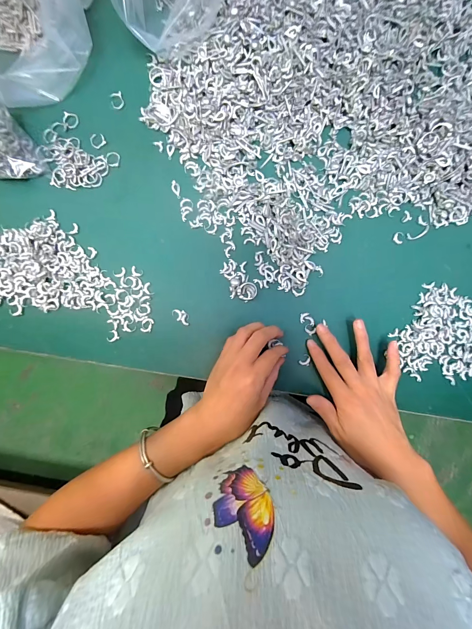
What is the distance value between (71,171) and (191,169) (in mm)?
140

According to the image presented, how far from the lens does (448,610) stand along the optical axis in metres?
0.144

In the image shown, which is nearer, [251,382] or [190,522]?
[190,522]

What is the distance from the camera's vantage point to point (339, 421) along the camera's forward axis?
296mm

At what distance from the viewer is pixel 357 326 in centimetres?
31.5

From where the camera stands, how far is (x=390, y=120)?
0.330 meters

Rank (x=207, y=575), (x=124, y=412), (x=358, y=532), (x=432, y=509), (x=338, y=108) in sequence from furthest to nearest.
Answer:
(x=124, y=412) → (x=338, y=108) → (x=432, y=509) → (x=358, y=532) → (x=207, y=575)

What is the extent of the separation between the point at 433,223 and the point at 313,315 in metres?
0.181

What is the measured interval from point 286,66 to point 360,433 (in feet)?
1.340

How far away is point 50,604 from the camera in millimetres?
178

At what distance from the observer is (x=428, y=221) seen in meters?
0.337

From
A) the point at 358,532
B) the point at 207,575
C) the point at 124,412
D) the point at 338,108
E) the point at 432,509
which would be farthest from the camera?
the point at 124,412

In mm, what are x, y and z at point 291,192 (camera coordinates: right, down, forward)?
(66, -145, 335)

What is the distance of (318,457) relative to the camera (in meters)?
0.232

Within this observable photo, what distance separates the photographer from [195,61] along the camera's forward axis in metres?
0.325

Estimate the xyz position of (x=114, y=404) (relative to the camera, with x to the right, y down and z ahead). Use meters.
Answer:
(-0.455, 0.337, 1.057)

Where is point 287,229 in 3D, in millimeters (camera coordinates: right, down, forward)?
(60, -100, 330)

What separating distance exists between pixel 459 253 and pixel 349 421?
0.241 meters

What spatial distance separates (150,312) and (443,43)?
473mm

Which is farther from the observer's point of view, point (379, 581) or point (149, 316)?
point (149, 316)

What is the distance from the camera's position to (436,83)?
336 millimetres

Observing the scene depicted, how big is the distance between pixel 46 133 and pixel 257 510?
44.2 cm

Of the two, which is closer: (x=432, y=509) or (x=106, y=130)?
(x=432, y=509)
